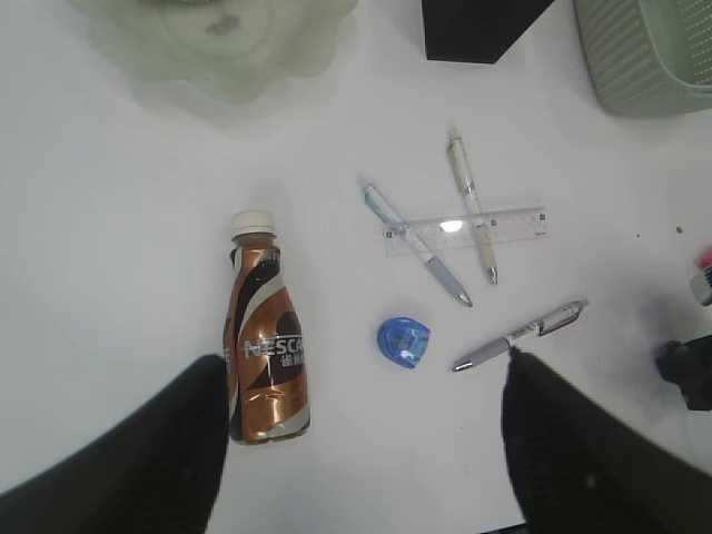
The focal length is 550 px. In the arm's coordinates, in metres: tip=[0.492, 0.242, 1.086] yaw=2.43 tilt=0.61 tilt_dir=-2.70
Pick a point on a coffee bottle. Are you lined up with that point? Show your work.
Coffee bottle: pixel (265, 335)
Spot straight below the gripper: (255, 363)
Offset right in the image ≈ 0.006 m
Offset up in the image ≈ 0.019 m
Image right, in the arm's axes = (cos(yaw), sin(yaw)) = (cos(2.43), sin(2.43)) = (-0.757, 0.653)
Image up, in the arm's axes = (-sin(yaw), cos(yaw)) = (-0.653, -0.757)
Move = offset right · image right + offset up · image up = 0.006 · (-0.757, 0.653) + 0.019 · (-0.653, -0.757) = (-0.017, -0.010) m
New position = tip + move = (0.492, 0.242) + (-0.017, -0.010) = (0.475, 0.232) m
Distance to move = √((-0.017)² + (-0.010)²) = 0.01972 m
Lined up (within 0.02 m)? 0.01972 < 0.02, so yes
